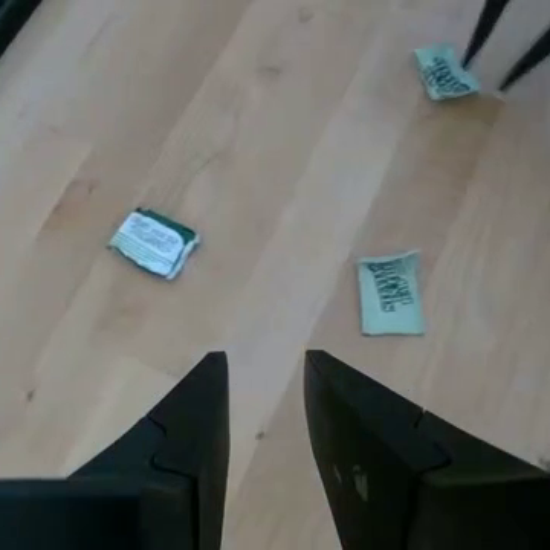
1. If a caption for this image read 'the pale green Stevia packet at (153,239) is on the right, the pale green paper packet at (387,274) is on the left', would the caption contain an error?
Yes
2. Which is horizontally closer to the image's left edge, the pale green Stevia packet at (153,239) or the pale green paper packet at (387,274)?
The pale green Stevia packet
